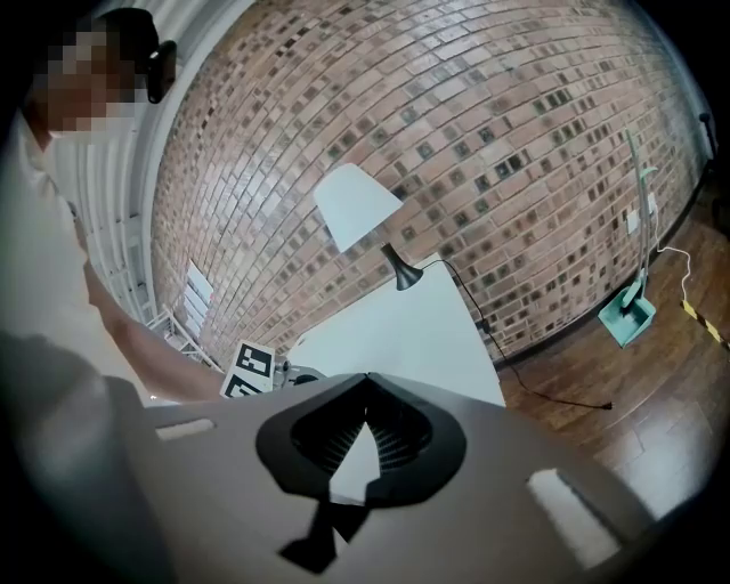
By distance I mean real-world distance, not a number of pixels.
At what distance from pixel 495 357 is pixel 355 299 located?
754 millimetres

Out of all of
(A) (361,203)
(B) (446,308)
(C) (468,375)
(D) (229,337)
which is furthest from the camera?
(D) (229,337)

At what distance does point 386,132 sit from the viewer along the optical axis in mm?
416

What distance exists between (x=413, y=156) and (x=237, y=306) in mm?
1221

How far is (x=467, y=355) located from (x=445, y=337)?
0.055 m

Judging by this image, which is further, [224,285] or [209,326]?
[209,326]

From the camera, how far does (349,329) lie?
53.8 centimetres

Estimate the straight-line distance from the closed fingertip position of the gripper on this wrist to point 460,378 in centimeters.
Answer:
15.3

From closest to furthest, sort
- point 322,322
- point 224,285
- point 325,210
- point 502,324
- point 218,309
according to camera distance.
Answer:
point 325,210 → point 502,324 → point 322,322 → point 224,285 → point 218,309

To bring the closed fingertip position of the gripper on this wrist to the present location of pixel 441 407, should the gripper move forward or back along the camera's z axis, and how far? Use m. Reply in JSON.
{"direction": "back", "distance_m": 0.043}

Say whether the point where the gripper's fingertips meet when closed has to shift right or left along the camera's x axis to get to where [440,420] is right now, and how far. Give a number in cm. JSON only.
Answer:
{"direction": "right", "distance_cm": 3.6}

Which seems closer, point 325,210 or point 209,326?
point 325,210

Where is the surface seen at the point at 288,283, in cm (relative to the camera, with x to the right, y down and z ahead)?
(-36.9, -3.1, 77.1)

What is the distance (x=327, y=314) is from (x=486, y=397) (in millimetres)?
731

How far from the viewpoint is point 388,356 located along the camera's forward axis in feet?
1.017

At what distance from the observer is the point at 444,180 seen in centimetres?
45.0

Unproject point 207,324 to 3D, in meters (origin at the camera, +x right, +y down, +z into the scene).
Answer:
(-1.470, 0.320, 1.238)

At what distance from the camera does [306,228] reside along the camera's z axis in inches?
24.57

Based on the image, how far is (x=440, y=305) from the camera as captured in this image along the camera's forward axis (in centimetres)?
32.5

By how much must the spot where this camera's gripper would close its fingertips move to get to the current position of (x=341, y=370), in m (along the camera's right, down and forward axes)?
(-0.050, 0.133, 0.269)

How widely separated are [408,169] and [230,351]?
1929mm

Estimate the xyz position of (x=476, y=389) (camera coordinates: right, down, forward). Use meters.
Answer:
(0.121, 0.110, 0.155)

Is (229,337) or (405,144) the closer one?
(405,144)

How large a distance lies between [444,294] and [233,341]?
1.620 metres

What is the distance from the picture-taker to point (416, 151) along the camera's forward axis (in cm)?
42.6

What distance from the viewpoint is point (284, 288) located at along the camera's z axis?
0.790 metres

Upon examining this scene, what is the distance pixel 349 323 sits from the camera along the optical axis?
57.7 cm
